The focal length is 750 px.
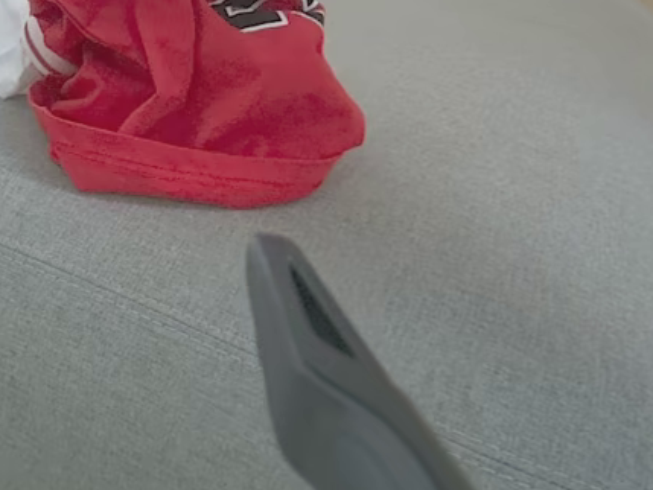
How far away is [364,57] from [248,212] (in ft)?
0.825

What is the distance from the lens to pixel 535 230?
425 millimetres

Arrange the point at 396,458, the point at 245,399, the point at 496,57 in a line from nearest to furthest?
1. the point at 396,458
2. the point at 245,399
3. the point at 496,57

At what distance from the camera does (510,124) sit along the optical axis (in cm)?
53.0

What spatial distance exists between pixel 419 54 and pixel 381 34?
5.0 centimetres

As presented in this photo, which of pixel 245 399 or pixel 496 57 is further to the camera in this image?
pixel 496 57

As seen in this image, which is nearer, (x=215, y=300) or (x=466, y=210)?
(x=215, y=300)

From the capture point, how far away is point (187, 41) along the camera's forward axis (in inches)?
14.53

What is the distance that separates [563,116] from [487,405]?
0.296 meters

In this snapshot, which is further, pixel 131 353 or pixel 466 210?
pixel 466 210

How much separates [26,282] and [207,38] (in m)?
0.154

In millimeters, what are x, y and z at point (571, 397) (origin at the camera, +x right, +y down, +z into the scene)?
(96, 62, 342)

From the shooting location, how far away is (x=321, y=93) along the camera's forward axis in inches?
15.41

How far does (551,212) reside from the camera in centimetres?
44.5

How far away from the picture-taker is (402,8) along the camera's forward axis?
0.752 m

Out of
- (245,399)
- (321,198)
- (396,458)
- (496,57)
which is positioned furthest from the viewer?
(496,57)

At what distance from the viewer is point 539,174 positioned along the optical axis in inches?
18.85

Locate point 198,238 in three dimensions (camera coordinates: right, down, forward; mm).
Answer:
(-60, -4, 360)

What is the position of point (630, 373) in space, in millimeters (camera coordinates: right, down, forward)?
(124, 54, 359)

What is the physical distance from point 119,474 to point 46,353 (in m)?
0.067

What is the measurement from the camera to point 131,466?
33.7 cm

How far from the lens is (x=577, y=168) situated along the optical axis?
0.501 m

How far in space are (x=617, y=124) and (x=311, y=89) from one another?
282mm
